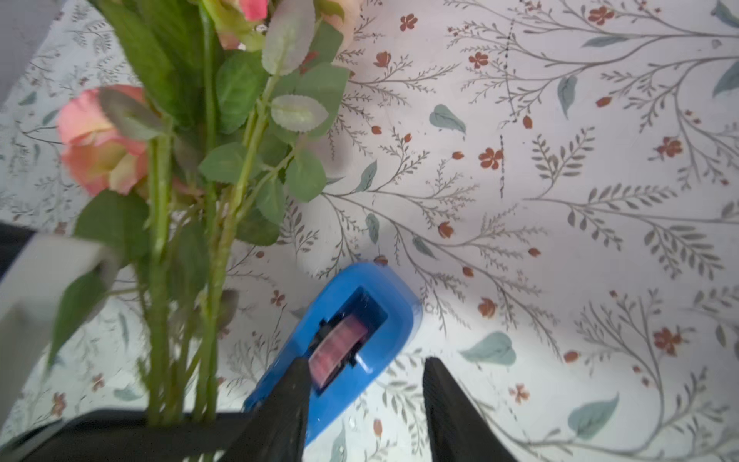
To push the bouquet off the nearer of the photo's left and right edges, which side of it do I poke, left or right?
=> right
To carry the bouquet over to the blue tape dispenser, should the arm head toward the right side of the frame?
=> yes
